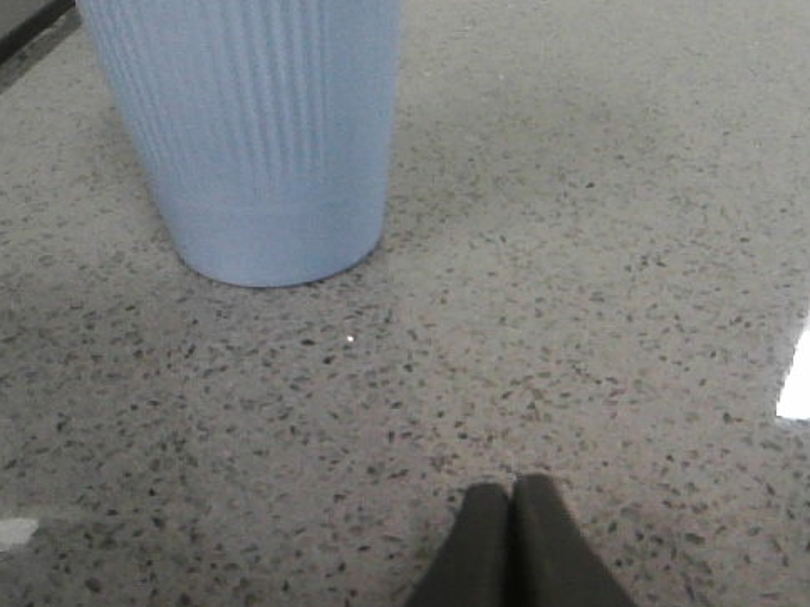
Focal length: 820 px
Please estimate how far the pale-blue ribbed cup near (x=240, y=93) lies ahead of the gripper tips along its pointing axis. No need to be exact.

Looks like 0.08 m.

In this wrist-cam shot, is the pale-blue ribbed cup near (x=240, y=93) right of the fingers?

No

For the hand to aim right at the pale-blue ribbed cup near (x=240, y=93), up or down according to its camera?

Up, in the image.

